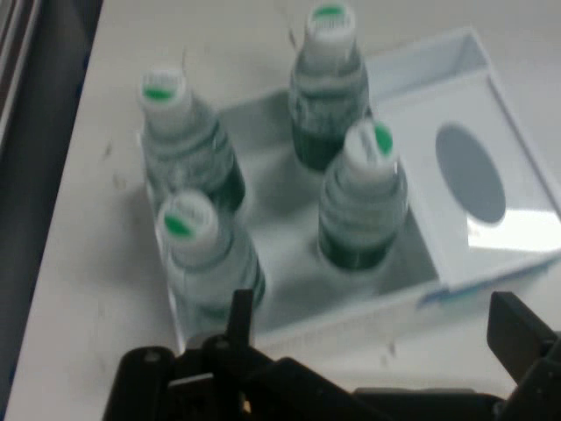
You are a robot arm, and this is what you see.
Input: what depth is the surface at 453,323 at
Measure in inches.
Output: ~17.4 in
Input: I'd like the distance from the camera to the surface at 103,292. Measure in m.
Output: ~0.483 m
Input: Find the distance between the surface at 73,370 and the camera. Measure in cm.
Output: ~46.0 cm
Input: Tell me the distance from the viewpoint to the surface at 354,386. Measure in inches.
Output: ~17.0 in
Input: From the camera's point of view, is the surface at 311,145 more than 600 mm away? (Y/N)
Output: N
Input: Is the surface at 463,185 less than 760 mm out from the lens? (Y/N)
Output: Y
